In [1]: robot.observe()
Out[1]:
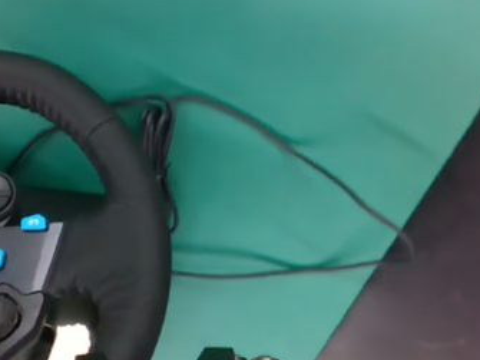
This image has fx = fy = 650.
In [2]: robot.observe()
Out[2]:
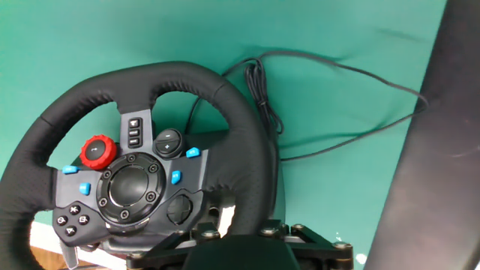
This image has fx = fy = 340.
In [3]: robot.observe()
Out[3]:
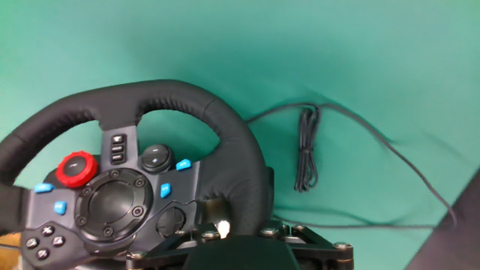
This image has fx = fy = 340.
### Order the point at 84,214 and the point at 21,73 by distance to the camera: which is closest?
the point at 84,214

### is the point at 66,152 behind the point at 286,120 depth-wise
yep

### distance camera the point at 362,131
about 0.407 meters

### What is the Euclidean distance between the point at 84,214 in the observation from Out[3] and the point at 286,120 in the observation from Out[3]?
about 0.248 meters

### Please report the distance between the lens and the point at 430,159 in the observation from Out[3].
about 0.399 meters

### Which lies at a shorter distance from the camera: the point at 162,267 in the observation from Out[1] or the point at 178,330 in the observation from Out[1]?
the point at 162,267 in the observation from Out[1]

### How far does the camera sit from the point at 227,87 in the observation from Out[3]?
about 0.424 meters

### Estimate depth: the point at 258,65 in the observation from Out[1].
about 0.460 meters

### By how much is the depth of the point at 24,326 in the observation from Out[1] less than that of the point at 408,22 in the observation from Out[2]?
0.077 meters

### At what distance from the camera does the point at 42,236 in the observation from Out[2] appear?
about 0.573 meters

